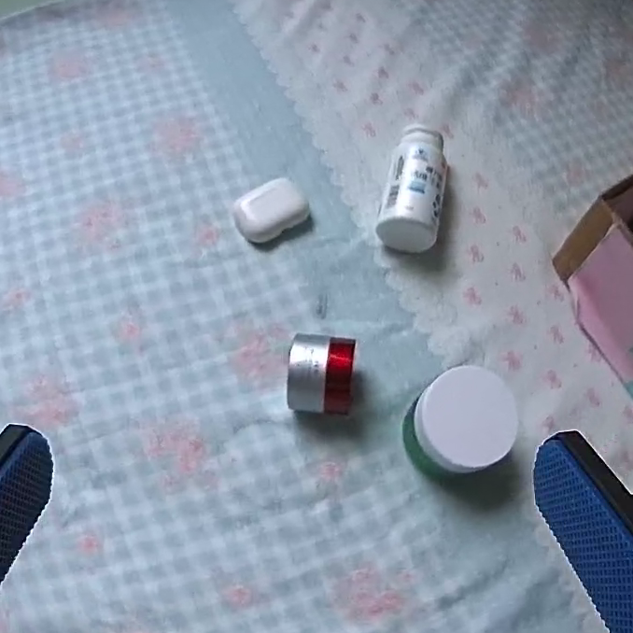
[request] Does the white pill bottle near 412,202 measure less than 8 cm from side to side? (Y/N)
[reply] Y
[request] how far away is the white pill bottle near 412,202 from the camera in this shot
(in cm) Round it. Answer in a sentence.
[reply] The depth is 43 cm.
